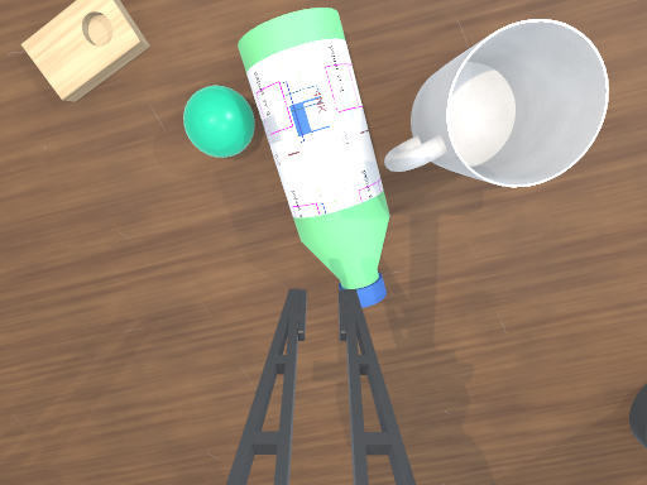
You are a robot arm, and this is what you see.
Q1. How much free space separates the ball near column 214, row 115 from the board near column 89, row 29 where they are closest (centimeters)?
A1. 4.7 cm

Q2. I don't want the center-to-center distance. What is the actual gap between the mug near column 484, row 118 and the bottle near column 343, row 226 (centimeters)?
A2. 0.5 cm

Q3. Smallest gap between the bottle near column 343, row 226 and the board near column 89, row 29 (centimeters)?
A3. 6.7 cm

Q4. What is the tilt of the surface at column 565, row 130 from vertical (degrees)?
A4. 0 deg

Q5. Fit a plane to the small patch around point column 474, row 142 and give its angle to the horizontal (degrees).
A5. 0 deg

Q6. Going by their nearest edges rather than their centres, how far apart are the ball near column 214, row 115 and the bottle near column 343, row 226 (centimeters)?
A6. 0.6 cm

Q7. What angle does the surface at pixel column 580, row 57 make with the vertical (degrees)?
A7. 0 deg

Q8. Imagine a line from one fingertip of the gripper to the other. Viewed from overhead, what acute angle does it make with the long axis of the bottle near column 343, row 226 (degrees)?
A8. 73 deg

